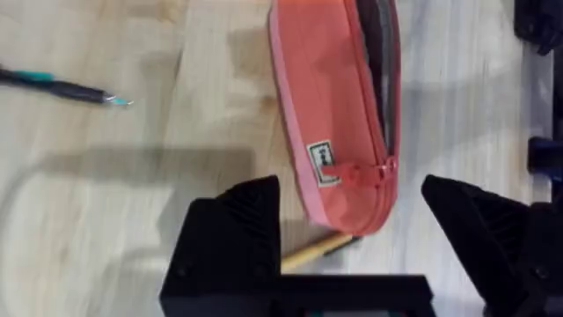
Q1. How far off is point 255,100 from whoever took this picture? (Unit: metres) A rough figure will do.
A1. 0.29 metres

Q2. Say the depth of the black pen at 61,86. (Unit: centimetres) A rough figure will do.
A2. 24 centimetres

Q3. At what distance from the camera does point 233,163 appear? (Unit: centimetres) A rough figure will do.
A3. 28 centimetres

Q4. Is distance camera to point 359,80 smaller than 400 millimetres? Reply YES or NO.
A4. YES

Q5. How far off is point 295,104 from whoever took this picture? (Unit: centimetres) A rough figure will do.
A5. 27 centimetres

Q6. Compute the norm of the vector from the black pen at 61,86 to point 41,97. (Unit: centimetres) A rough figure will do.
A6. 2 centimetres

